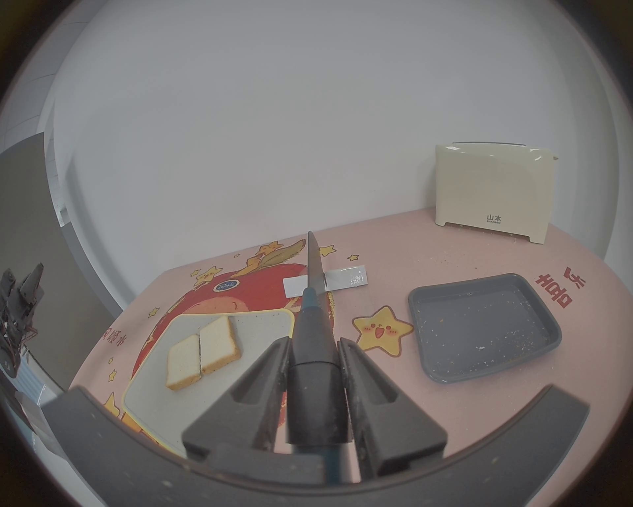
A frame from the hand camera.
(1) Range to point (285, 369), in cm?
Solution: Roughly 6.7 cm from the viewpoint.
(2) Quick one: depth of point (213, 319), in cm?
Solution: Point (213, 319) sits about 23.4 cm away.
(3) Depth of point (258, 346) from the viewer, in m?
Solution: The camera is 0.177 m from point (258, 346).
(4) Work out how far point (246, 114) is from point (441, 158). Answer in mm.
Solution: It comes to 418 mm.
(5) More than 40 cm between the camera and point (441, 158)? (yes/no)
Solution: no
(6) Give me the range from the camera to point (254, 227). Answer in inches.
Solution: That's 17.5 in.
